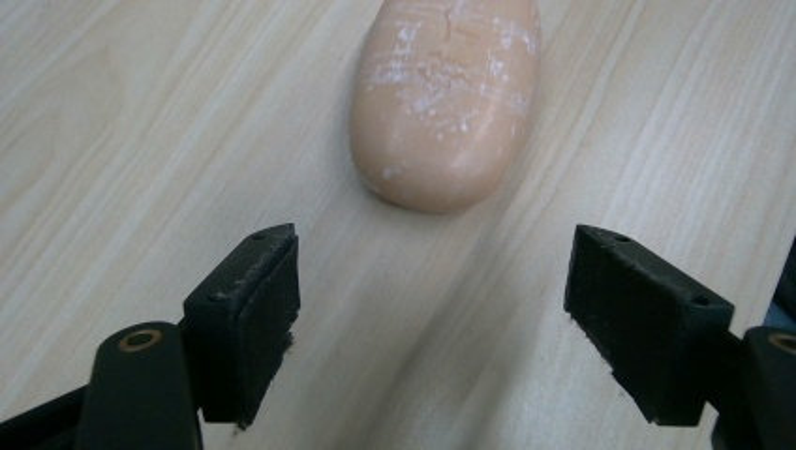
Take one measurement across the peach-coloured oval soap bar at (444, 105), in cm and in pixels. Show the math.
Actual size ≈ 5.4 cm
Edges: (352, 105), (528, 105)
Size in pixels = 528 − 352 = 176 px
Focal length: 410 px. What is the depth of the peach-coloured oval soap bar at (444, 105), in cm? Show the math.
Depth = focal length × actual size / size in pixels = 410 × 5.4 / 176 = 12.6 cm
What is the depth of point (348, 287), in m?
0.136
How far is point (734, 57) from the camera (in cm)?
15.4
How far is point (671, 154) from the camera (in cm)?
14.6
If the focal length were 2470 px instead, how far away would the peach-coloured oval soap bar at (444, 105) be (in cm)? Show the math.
Depth = focal length × actual size / size in pixels = 2470 × 5.4 / 176 = 75.8 cm
